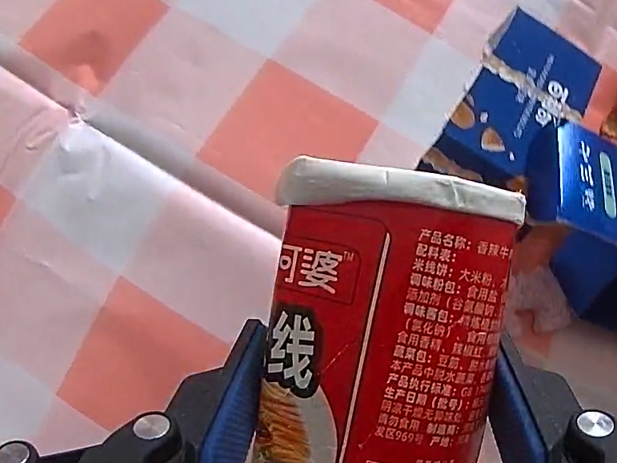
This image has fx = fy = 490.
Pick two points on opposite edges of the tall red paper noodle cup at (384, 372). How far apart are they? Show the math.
Physical size ~ 4.7 cm
Endpoints: (264, 358), (491, 386)
Apparent size = sqrt((491 - 264)**2 + (386 - 358)**2) = 229 px
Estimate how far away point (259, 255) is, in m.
0.182
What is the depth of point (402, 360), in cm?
8.9
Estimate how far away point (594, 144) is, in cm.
19.1
